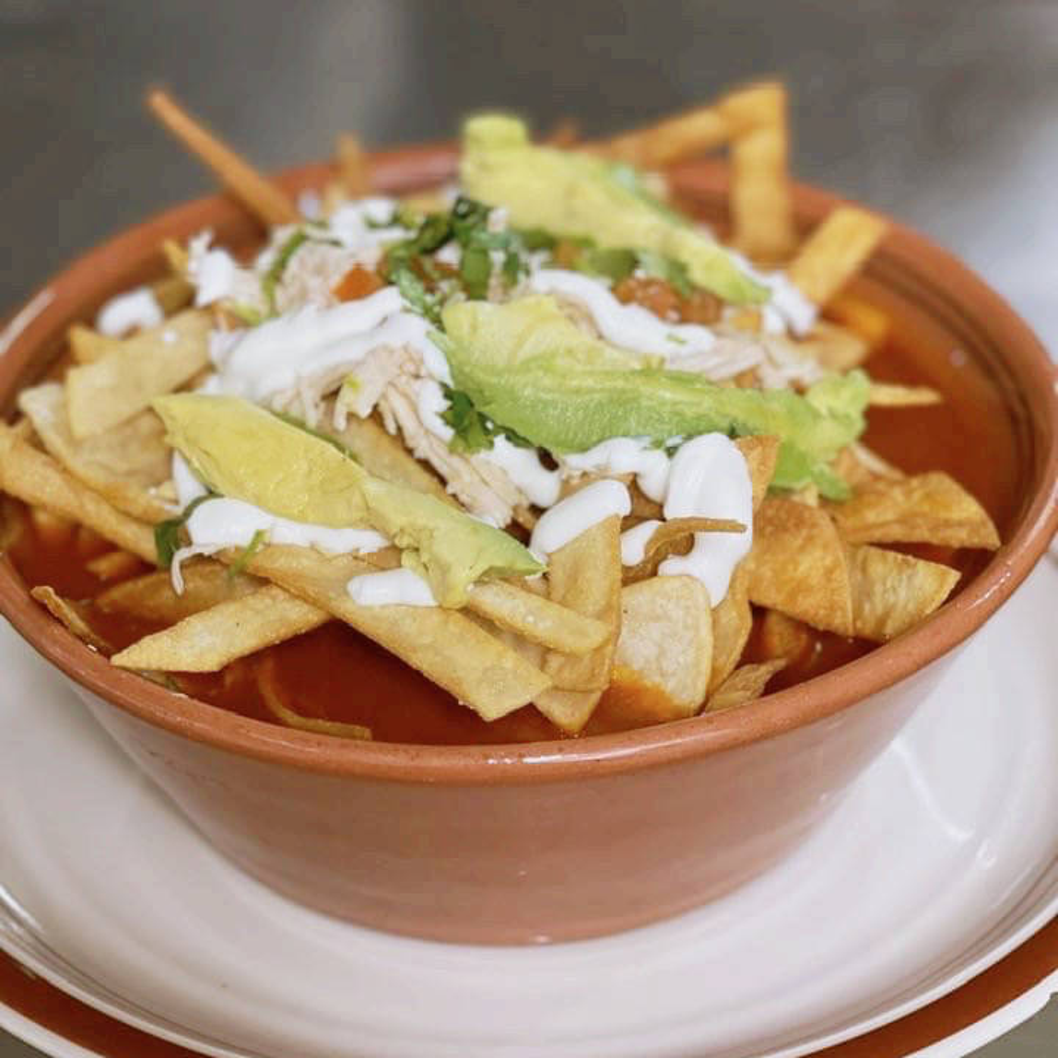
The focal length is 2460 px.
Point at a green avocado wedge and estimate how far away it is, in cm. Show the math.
Position in the image: (634, 393)
Edges: (434, 340), (854, 440)
Apparent span = √((854 - 434)² + (440 - 340)²) = 432 px
Real span ≈ 7.0 cm
Depth = focal length × real span / apparent span = 2460 × 7.0 / 432 = 39.9 cm
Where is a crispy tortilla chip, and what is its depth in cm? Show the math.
Position in the image: (412, 632)
Edges: (224, 556), (532, 697)
Apparent span = √((532 - 224)² + (697 - 556)²) = 339 px
Real span ≈ 5.0 cm
Depth = focal length × real span / apparent span = 2460 × 5.0 / 339 = 36.3 cm
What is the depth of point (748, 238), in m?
0.494
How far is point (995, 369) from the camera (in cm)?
44.7
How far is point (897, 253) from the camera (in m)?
0.479
